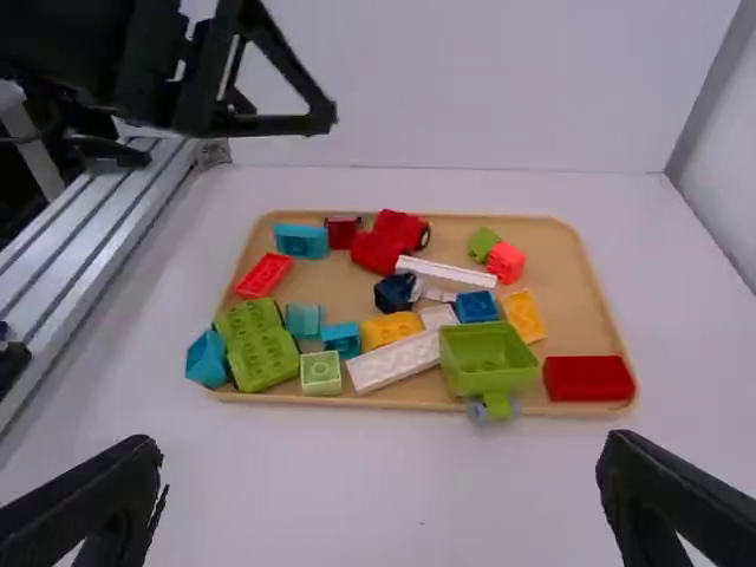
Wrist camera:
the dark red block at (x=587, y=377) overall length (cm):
7
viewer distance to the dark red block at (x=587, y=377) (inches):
15
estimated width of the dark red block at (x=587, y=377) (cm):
4
